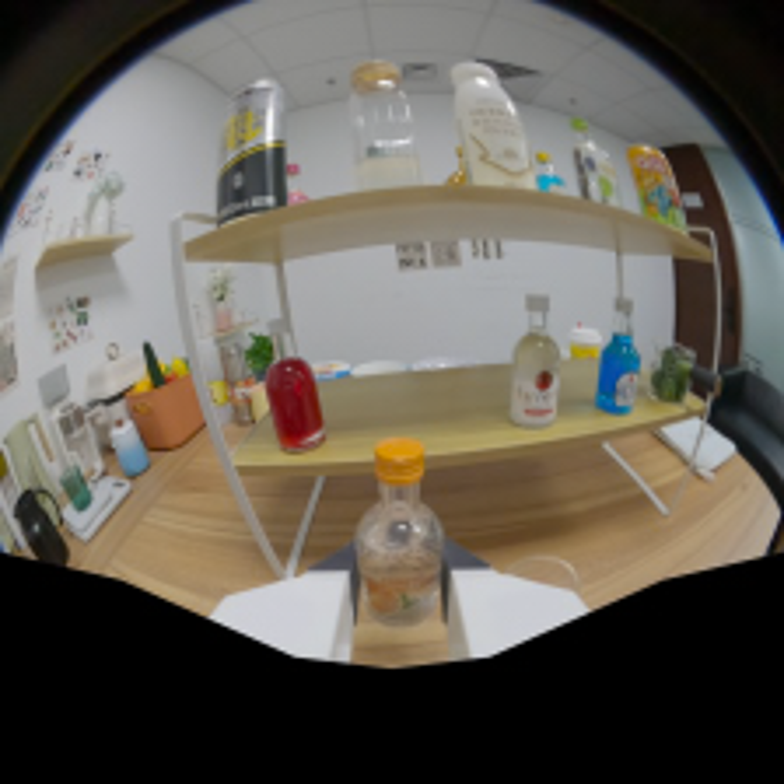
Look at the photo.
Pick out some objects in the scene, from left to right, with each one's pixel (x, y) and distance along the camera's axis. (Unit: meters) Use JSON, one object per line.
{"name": "brown storage box", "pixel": [169, 414], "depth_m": 0.544}
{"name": "clear glass bottle", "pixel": [232, 358], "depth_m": 0.617}
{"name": "red liquid bottle", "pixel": [295, 407], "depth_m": 0.209}
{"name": "clear glass bottle", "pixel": [295, 194], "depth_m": 0.255}
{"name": "clear glass bottle", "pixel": [400, 544], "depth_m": 0.098}
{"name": "wooden two-tier shelf", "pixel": [460, 414], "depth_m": 0.254}
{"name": "clear glass bottle", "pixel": [537, 358], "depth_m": 0.196}
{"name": "clear glass bottle", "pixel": [544, 166], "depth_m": 0.236}
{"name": "blue liquid bottle", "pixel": [621, 362], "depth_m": 0.197}

